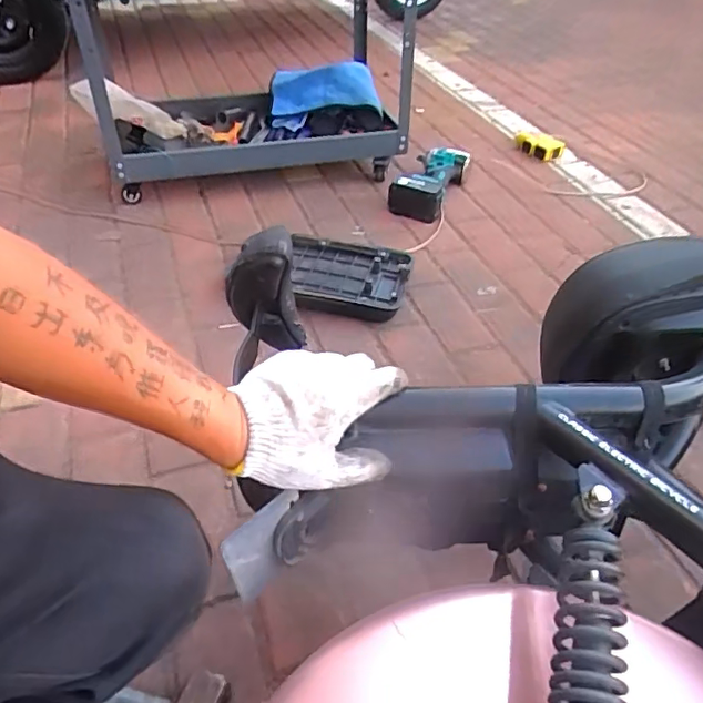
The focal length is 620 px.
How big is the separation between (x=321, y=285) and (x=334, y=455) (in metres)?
0.699

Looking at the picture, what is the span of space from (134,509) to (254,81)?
2.097 meters

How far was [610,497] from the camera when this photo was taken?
0.443 metres

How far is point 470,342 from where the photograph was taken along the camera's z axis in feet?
3.497

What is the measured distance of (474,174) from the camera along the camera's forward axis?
1605 mm

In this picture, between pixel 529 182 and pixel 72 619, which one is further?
pixel 529 182

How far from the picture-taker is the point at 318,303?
1.091 metres

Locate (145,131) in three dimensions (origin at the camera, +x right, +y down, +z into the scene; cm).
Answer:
(-47.8, -51.1, 143.5)

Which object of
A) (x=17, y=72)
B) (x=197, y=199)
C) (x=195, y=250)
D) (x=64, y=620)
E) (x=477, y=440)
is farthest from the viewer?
(x=17, y=72)

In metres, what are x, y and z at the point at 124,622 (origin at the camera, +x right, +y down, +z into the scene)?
(-0.147, 0.176, 0.401)

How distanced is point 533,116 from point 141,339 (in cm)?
185.4

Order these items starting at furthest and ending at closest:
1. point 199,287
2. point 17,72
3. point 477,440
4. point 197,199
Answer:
1. point 17,72
2. point 197,199
3. point 199,287
4. point 477,440

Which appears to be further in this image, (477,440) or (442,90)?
(442,90)

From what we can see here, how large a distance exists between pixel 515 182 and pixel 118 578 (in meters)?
1.449

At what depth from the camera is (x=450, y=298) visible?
117.7 centimetres

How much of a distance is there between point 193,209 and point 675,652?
1275 mm

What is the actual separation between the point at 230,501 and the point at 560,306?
49.2 centimetres

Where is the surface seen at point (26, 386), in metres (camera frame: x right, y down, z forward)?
(-0.208, 0.022, 0.396)

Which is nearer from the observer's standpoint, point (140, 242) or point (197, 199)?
point (140, 242)

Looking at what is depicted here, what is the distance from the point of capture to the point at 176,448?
87.0 centimetres

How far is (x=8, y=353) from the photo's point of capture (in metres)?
0.359

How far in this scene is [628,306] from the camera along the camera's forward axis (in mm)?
608

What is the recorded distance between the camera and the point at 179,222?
1.382 m
